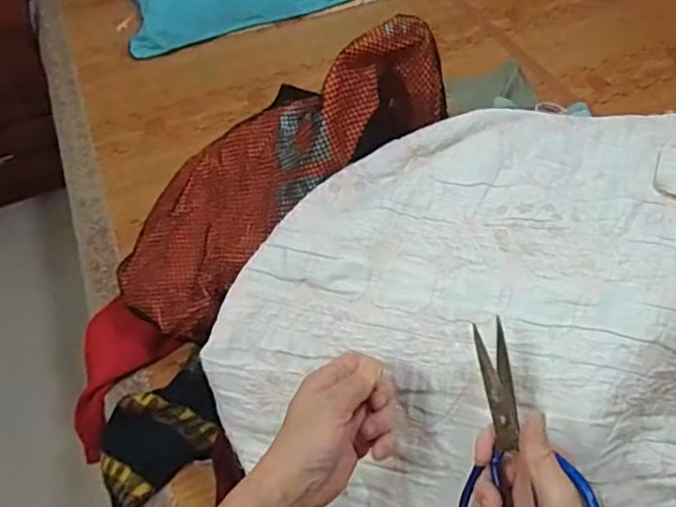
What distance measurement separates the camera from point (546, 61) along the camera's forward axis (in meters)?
1.167

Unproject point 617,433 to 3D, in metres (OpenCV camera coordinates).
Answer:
(0.225, 0.145, 0.475)

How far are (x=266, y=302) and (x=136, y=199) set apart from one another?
0.547m

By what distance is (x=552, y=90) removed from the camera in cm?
110.9

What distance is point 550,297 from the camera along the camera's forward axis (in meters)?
0.505

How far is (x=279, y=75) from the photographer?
126.0 centimetres

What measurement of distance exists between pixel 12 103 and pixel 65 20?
22.6 centimetres

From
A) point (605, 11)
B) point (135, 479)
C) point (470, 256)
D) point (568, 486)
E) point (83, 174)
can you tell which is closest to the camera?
point (568, 486)

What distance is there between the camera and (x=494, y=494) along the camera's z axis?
438 millimetres

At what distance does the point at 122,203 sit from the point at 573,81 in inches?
33.05

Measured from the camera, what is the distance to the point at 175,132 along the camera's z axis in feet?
3.851

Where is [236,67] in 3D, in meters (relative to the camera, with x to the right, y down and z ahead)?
(-0.202, -0.379, 1.271)

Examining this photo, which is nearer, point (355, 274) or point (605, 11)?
point (355, 274)

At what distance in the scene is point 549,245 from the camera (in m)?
0.529

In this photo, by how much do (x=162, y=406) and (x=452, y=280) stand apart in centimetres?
41.4

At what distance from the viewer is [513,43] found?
1.219 metres

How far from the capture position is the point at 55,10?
1.490m

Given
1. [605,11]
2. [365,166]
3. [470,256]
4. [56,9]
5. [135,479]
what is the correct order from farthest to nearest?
1. [56,9]
2. [605,11]
3. [135,479]
4. [365,166]
5. [470,256]

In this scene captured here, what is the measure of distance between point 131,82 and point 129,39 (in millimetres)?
167

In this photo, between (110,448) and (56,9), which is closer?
(110,448)

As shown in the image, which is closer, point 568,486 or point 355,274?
point 568,486

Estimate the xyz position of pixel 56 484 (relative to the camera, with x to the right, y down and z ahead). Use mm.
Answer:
(-542, 449, 1290)

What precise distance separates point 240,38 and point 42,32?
0.476 meters
